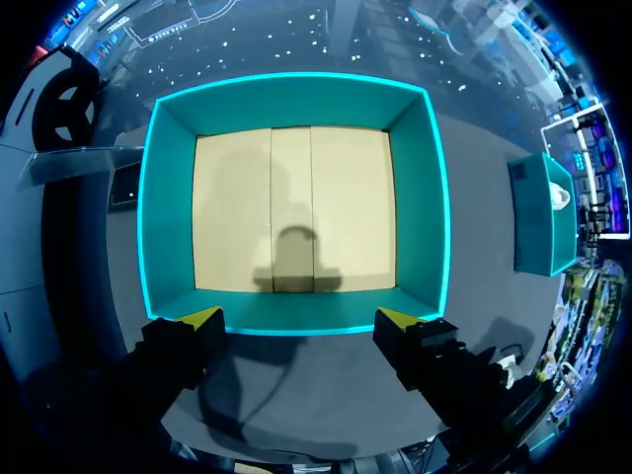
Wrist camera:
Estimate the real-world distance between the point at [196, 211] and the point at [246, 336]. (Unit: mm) 238 mm.
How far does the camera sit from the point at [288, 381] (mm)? 341 mm.
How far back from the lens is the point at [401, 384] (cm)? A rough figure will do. 35 cm.
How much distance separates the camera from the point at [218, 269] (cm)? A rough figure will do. 33 cm.
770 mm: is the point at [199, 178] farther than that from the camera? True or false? False.
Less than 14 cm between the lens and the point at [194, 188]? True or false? False.
